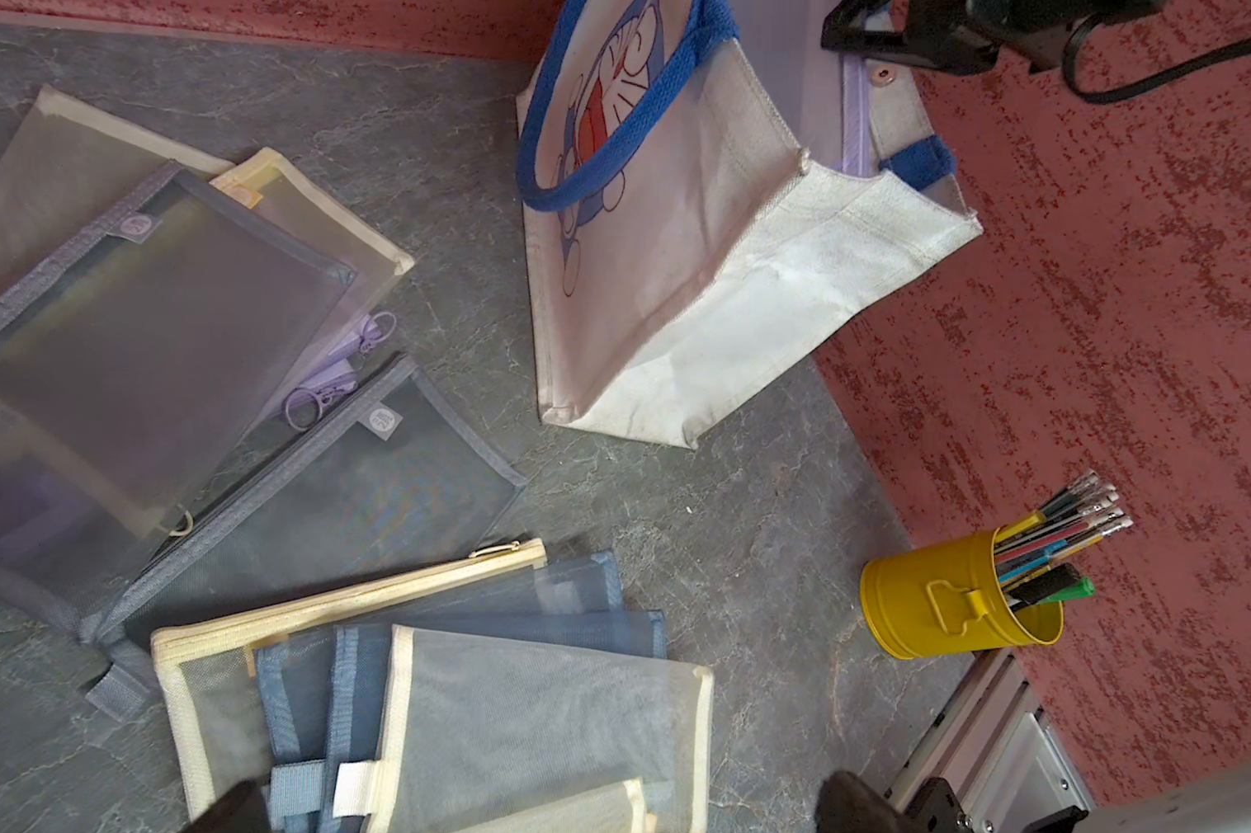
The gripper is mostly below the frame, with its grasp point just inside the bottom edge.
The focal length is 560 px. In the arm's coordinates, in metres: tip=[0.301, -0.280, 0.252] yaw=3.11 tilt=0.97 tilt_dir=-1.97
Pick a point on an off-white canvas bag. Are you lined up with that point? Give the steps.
Off-white canvas bag: at (703, 280)
Where the gripper would land if lowered vertically: (346, 766)
Gap right in the image: about 0.130 m
Gap up in the image: about 0.218 m
Image right, in the arm's axes = (cos(yaw), sin(yaw)) = (cos(3.11), sin(3.11)) = (-1.000, 0.032)
Image up, in the arm's axes = (-sin(yaw), cos(yaw)) = (-0.032, -1.000)
Move = gap right * image right + gap up * image up = 0.130 * (-1.000, 0.032) + 0.218 * (-0.032, -1.000) = (-0.137, -0.214) m
Goal = tip + move = (0.301, -0.280) + (-0.137, -0.214) = (0.164, -0.494) m
Length of the move = sqrt((-0.137)^2 + (-0.214)^2) = 0.254 m
Lined up (within 0.02 m)? 0.254 >= 0.02, so no
